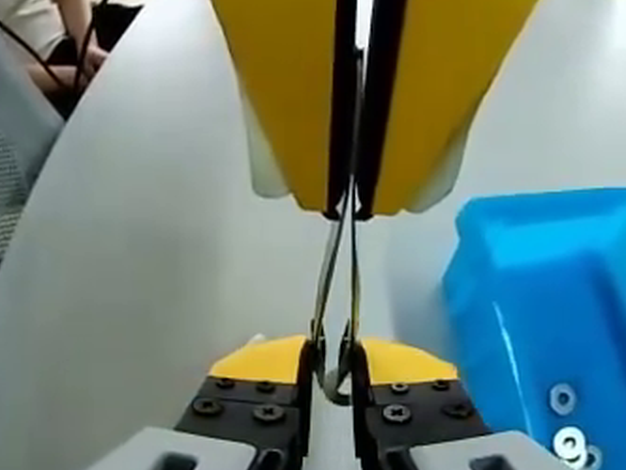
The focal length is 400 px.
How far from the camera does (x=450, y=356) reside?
0.170 meters

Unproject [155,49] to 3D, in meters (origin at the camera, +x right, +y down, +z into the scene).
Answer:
(-0.152, -0.166, 0.322)

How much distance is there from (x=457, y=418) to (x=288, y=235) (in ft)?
0.484

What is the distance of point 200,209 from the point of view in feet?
0.711

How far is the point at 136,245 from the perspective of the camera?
0.201 meters

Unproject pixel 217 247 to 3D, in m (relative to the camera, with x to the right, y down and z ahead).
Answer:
(-0.049, 0.007, 0.203)

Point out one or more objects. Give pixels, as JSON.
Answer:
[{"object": "thin metal tweezers", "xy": [335, 264]}]

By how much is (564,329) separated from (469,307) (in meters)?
0.066

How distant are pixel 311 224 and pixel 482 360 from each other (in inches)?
4.40

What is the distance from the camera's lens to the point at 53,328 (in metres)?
0.169

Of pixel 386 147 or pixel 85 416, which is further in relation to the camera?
pixel 85 416

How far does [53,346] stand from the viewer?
0.163 m

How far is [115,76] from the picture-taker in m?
0.296

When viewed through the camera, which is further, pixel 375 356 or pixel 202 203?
pixel 202 203

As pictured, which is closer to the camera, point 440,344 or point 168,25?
point 440,344

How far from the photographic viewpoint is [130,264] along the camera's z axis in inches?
7.65

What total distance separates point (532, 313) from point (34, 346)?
0.821 feet

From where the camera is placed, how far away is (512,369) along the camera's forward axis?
0.397ft
